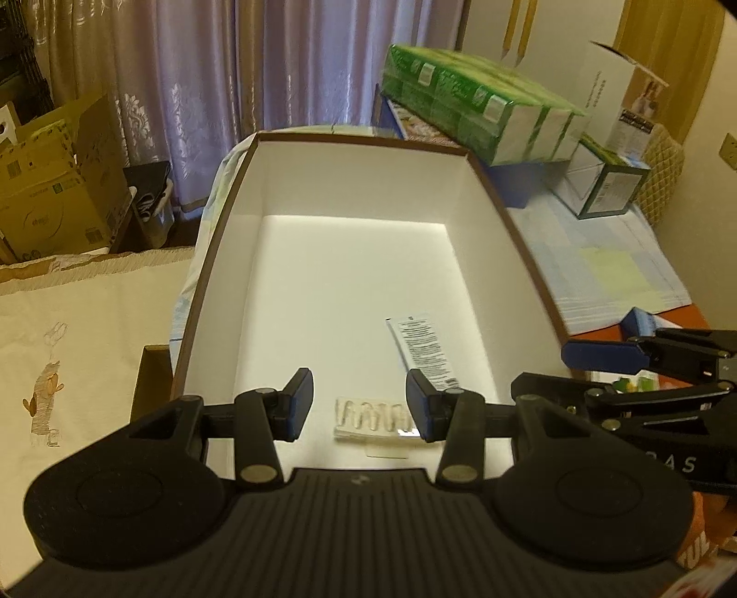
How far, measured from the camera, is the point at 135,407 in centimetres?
38.3

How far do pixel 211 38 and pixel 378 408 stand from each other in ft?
4.736

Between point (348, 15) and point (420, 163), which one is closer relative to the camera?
point (420, 163)

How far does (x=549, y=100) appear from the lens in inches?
15.34

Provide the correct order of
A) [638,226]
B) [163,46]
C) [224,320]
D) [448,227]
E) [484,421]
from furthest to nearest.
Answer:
[163,46]
[638,226]
[448,227]
[224,320]
[484,421]

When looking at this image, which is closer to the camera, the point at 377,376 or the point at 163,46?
the point at 377,376

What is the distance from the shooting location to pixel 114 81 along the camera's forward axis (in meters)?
0.954

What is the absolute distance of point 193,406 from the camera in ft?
0.278

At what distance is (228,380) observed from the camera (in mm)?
262

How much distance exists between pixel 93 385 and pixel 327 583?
0.712 meters

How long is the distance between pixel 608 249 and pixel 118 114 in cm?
175.6

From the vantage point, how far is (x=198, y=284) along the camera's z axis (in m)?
0.209

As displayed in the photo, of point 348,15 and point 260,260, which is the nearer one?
point 260,260

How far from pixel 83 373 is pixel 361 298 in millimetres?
604

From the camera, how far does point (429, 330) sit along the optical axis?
33.5 cm

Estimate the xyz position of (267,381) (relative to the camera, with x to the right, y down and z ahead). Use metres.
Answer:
(-0.081, 0.078, 0.289)

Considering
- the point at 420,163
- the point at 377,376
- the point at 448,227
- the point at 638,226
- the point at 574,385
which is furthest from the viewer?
the point at 638,226

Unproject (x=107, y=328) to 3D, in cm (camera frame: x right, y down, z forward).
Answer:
(-54.0, 7.6, 58.8)

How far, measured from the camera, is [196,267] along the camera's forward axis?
500mm

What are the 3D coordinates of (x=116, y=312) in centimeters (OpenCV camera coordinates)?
(-53.2, 4.3, 61.5)

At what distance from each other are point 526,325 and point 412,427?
0.123 metres

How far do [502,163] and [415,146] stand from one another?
13.7 centimetres

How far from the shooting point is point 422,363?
12.00 inches
